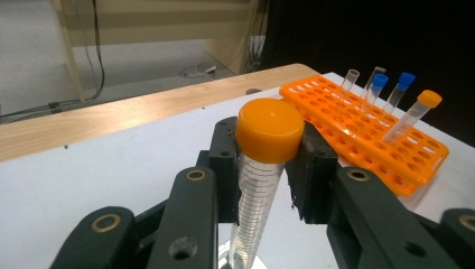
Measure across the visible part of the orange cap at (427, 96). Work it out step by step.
Physical span ≈ 2.1 cm
Opposite edges: (423, 92), (436, 105)
Apparent span = sqrt((436 - 423)^2 + (105 - 92)^2) = 18 px
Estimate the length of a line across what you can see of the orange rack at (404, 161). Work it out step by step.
Physical span ≈ 24.3 cm
Opposite edges: (281, 86), (432, 177)
Apparent span = sqrt((432 - 281)^2 + (177 - 86)^2) = 176 px
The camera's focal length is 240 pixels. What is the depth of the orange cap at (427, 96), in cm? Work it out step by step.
Distance = focal length * physical span / apparent span = 240 * 2.1 / 18 = 28.0 cm
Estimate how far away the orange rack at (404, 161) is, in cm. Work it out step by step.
Distance = focal length * physical span / apparent span = 240 * 24.3 / 176 = 33.1 cm
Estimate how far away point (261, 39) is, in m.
1.87
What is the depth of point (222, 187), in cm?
8.1
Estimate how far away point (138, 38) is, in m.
1.43
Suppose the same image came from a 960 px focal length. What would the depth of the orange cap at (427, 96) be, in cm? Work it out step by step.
Distance = focal length * physical span / apparent span = 960 * 2.1 / 18 = 112.0 cm
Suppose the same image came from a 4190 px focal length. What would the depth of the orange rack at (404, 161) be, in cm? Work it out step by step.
Distance = focal length * physical span / apparent span = 4190 * 24.3 / 176 = 578.5 cm
